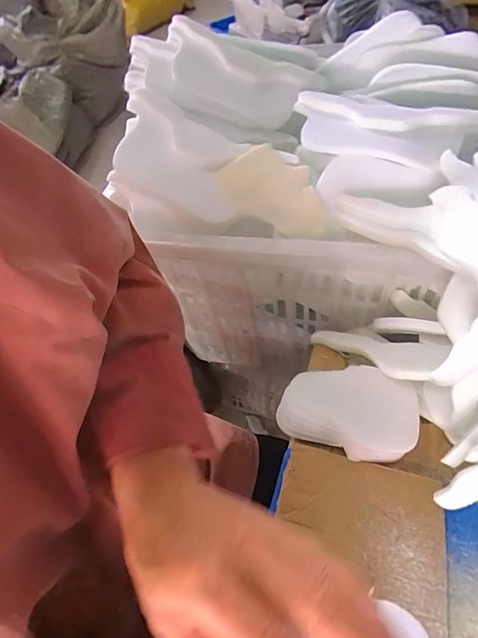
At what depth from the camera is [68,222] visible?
0.883 feet

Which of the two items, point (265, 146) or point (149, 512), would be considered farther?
point (265, 146)

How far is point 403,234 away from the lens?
1.430 ft

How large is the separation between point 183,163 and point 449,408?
425 millimetres

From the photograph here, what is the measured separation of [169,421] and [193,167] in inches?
13.34

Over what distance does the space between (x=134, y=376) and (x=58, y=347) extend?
84mm

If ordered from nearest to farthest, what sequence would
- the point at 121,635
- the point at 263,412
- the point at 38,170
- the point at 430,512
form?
the point at 38,170
the point at 121,635
the point at 430,512
the point at 263,412

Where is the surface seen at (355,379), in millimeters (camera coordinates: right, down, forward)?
(137, 72, 470)

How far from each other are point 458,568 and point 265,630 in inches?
11.39

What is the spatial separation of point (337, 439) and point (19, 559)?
12.30 inches

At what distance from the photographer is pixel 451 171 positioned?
448 mm

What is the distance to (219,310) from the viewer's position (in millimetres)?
641

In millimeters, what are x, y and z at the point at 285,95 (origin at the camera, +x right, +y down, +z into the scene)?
(69, -331, 594)

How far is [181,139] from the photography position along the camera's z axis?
1.692 ft

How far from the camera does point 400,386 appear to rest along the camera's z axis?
0.46 metres

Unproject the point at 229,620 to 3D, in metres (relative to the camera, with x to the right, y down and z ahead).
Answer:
(-0.004, 0.141, 0.188)

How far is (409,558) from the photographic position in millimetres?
376

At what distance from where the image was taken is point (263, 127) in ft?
1.91

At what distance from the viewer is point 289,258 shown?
461 millimetres

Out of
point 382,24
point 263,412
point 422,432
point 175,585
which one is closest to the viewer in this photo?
point 175,585

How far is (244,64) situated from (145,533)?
2.076ft

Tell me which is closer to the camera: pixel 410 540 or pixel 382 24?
pixel 410 540

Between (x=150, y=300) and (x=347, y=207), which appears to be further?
(x=347, y=207)
